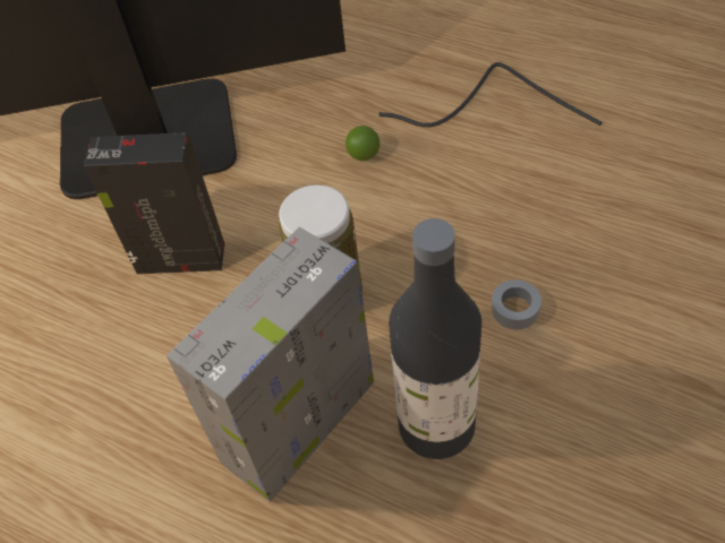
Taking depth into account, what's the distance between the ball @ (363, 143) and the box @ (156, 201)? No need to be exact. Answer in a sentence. Taking depth into account, the ball @ (363, 143) and the box @ (156, 201) are 270 millimeters apart.
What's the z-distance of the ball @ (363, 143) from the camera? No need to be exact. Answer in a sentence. Looking through the camera, the ball @ (363, 143) is about 1040 millimeters away.
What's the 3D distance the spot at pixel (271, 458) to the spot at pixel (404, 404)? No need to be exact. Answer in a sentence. The vector from the spot at pixel (271, 458) to the spot at pixel (404, 404) has a length of 129 millimeters.
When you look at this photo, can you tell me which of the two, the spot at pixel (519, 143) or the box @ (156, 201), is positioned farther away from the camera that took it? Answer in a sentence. Of the spot at pixel (519, 143) and the box @ (156, 201), the one with the larger depth is the spot at pixel (519, 143).
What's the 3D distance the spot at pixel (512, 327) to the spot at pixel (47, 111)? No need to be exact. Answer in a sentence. distance from the spot at pixel (512, 327) to the spot at pixel (47, 111) is roughly 690 millimeters
